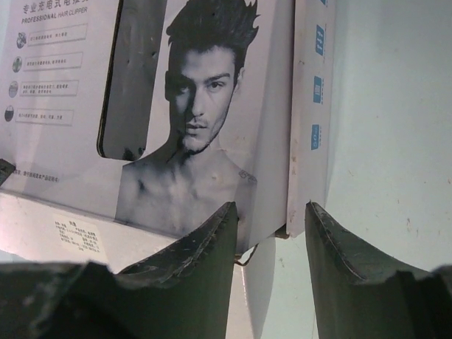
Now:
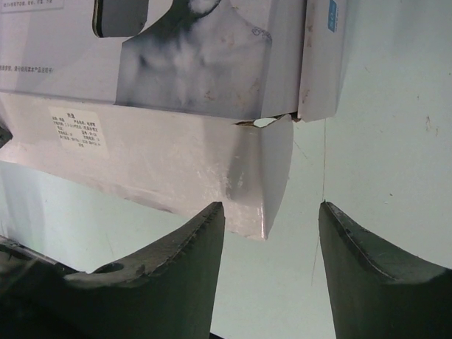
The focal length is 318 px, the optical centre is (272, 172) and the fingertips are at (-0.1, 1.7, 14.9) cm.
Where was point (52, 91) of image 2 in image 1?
[57, 199]
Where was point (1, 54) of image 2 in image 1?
[12, 158]
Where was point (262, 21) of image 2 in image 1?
[248, 165]
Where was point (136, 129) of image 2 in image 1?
[133, 245]
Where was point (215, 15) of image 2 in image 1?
[206, 154]
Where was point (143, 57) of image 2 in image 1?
[142, 181]
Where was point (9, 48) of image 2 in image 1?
[21, 154]
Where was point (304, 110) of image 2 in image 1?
[292, 227]
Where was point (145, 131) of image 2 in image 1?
[142, 248]
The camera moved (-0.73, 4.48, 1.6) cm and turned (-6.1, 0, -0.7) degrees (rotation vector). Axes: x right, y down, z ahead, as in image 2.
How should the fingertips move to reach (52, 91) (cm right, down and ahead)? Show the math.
In image 1: (57, 199)
Lens distortion: small
With the camera's turn undone = (57, 199) rotated by (6.1, 0, 0.7) degrees = (58, 162)
Shift in y = 162 − 91 = 71 px
Pixels from centre = 162 − 172 = -10 px
Depth = (focal length × move down − pixels from centre × move ahead) ÷ shift = (318 × 4.48 − (-10) × 1.6) ÷ 71 = (1424.64 − (-16)) ÷ 71 = 1440.64 ÷ 71 = 20.3 cm
Right of the camera ≈ -14.2 cm
Down from the camera ≈ -5.2 cm
Offset = (right, down, depth) − fingertips = (-14.2, -5.2, 20.3) − (-0.1, 1.7, 14.9) = (-14.1, -6.9, 5.4) cm
Would the fingertips close on that exact spot? no
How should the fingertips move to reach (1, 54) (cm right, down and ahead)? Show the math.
In image 1: (12, 158)
Lens distortion: small
With the camera's turn undone = (12, 158) rotated by (6.1, 0, 0.7) degrees = (10, 121)
Shift in y = 121 − 54 = 67 px
Pixels from centre = 121 − 172 = -51 px
Depth = (focal length × move down − pixels from centre × move ahead) ÷ shift = (318 × 4.48 − (-51) × 1.6) ÷ 67 = (1424.64 − (-81.6)) ÷ 67 = 1506.24 ÷ 67 = 22.5 cm
Right of the camera ≈ -19.5 cm
Down from the camera ≈ -8.4 cm
Offset = (right, down, depth) − fingertips = (-19.5, -8.4, 22.5) − (-0.1, 1.7, 14.9) = (-19.4, -10.1, 7.6) cm
Would the fingertips close on that exact spot? no
